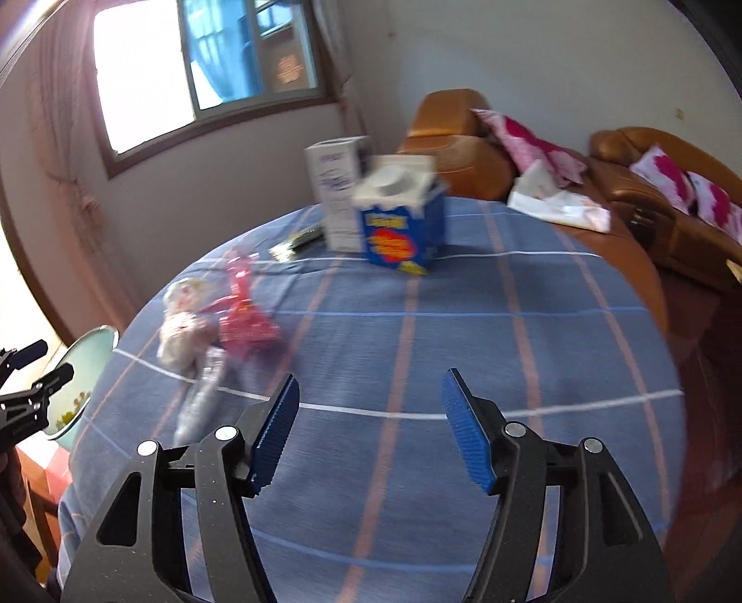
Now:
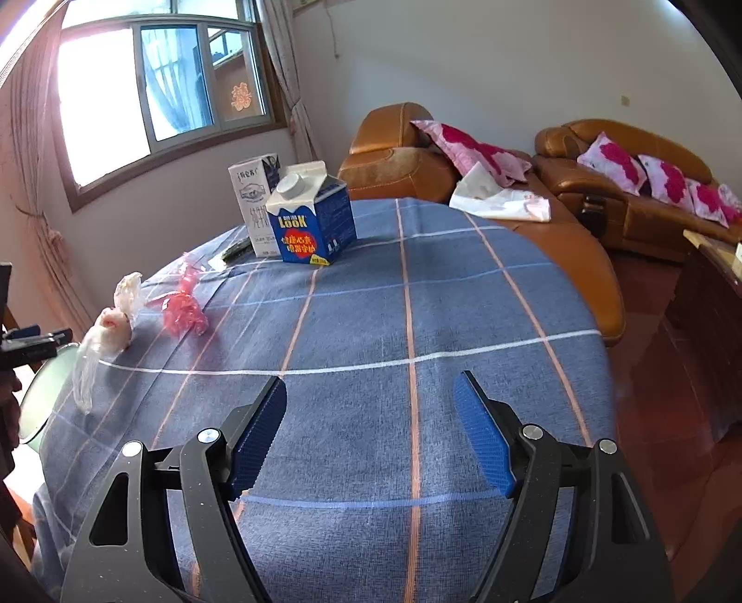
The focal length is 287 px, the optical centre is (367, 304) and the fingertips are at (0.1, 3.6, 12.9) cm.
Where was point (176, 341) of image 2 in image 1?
[241, 355]
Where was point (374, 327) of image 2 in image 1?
[495, 367]
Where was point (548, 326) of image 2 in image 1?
[648, 381]
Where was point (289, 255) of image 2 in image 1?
[375, 256]
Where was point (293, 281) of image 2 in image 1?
[387, 292]
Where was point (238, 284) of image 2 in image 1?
[313, 285]
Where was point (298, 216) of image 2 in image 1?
[395, 216]
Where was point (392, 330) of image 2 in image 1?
[515, 374]
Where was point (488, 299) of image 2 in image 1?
[599, 345]
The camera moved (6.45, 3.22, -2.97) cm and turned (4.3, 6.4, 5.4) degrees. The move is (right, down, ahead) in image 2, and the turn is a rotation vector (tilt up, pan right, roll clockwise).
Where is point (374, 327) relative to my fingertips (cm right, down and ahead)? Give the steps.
Same point in image 1: (495, 367)
Lens distortion: too large to triangulate
Estimated depth ≈ 21.4 cm
Right of the camera = (x - centre x) × depth / focal length = (374 - 367) × 21.4 / 287 = 0.5 cm
Down from the camera = (y - centre y) × depth / focal length = (327 - 304) × 21.4 / 287 = 1.7 cm
Offset = (right, down, depth) - fingertips = (0.5, 1.7, 21.4) - (0.1, 3.6, 12.9) = (0.4, -1.9, 8.5) cm
Would closing now pinch that exact spot? no
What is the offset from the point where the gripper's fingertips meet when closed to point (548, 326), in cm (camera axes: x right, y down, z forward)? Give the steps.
Same point in image 1: (648, 381)
Lens distortion: too large to triangulate
Estimated depth ≈ 17.0 cm
Right of the camera ≈ 12.6 cm
Down from the camera ≈ 1.5 cm
Offset = (right, down, depth) - fingertips = (12.6, 1.5, 17.0) - (0.1, 3.6, 12.9) = (12.5, -2.1, 4.1) cm
Would closing now pinch that exact spot? no
